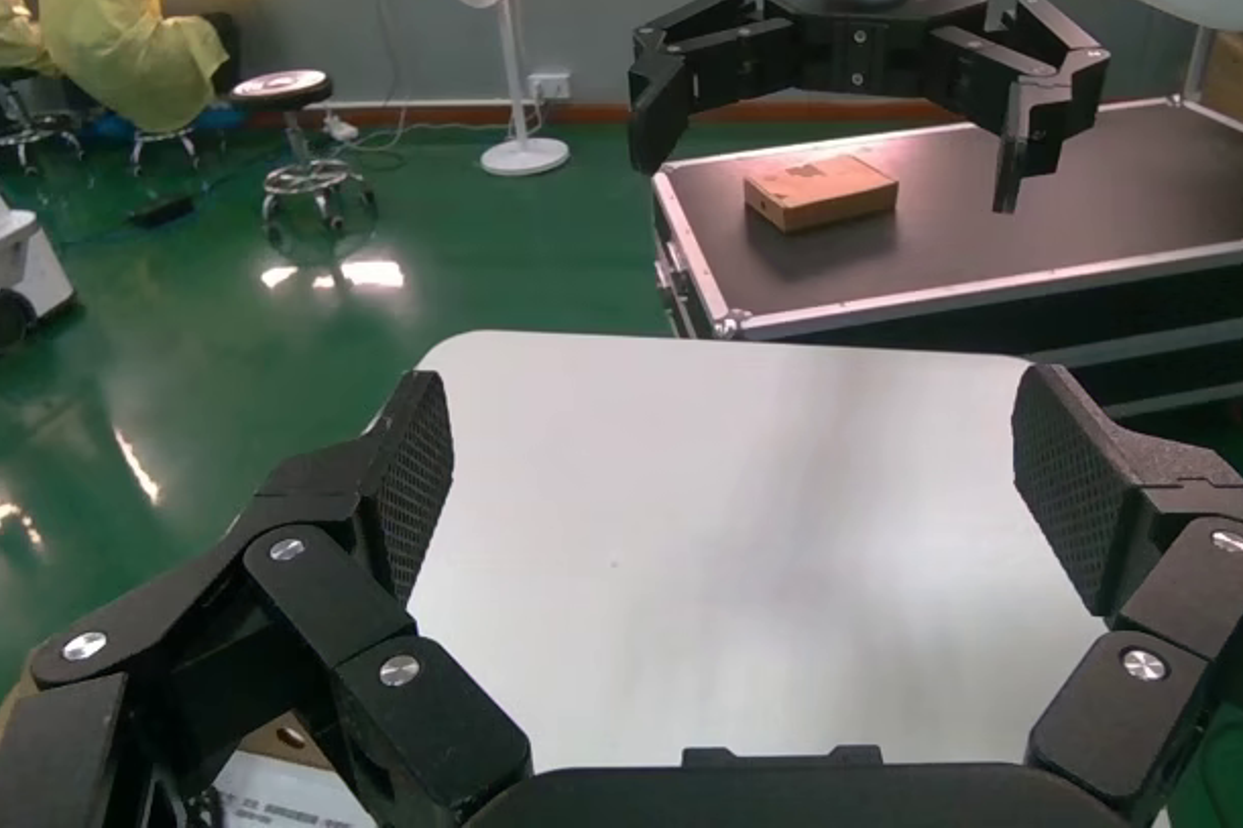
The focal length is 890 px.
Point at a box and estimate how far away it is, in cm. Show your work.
Pixel: (824, 192)
Endpoints: (746, 206), (892, 180)
Span in pixels = √((892 - 746)² + (206 - 180)²) = 148 px
Real span ≈ 29.5 cm
Distance = focal length · real span / span in pixels = 890 · 29.5 / 148 = 177.4 cm
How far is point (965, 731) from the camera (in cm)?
53.1
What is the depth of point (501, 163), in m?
3.541
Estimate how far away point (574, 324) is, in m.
2.611
